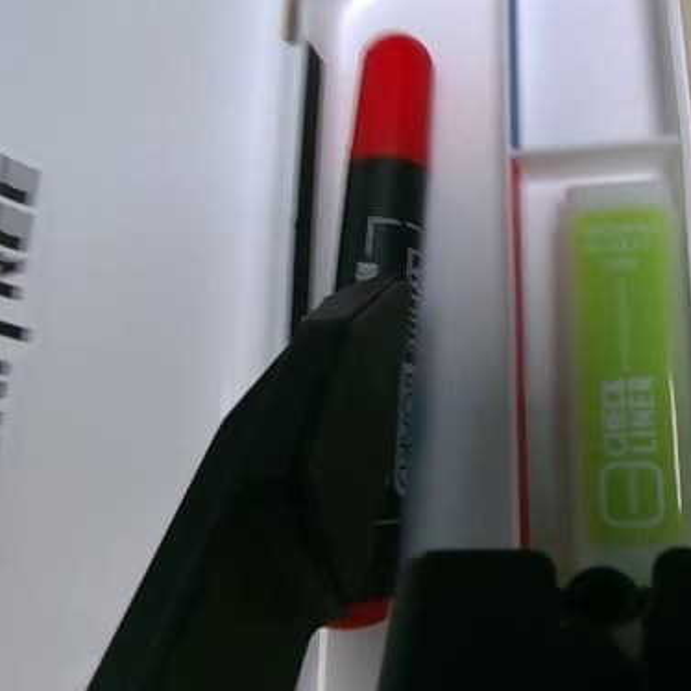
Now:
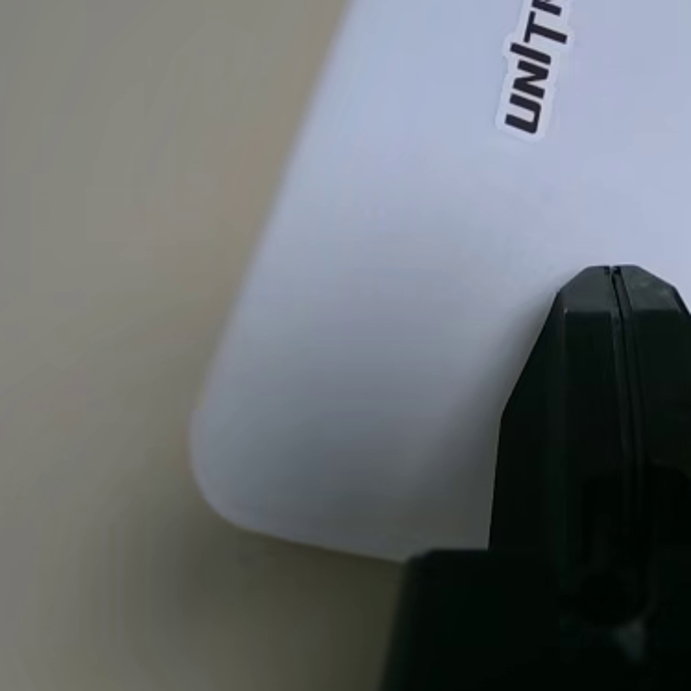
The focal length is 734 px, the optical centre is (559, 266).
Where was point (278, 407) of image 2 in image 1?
out of view
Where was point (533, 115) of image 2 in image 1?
out of view
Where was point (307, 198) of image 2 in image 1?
out of view
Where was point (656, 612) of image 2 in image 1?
on the gripper
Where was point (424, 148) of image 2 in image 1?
out of view
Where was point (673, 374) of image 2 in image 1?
on the gripper
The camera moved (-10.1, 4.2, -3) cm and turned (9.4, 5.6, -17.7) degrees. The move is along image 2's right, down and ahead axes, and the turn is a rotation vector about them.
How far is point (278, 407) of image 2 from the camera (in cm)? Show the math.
Match in image 1: out of view, so can't triangulate
Depth ≈ 10.3 cm
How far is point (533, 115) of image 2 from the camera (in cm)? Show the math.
Match in image 1: out of view, so can't triangulate
Depth ≈ 12.9 cm
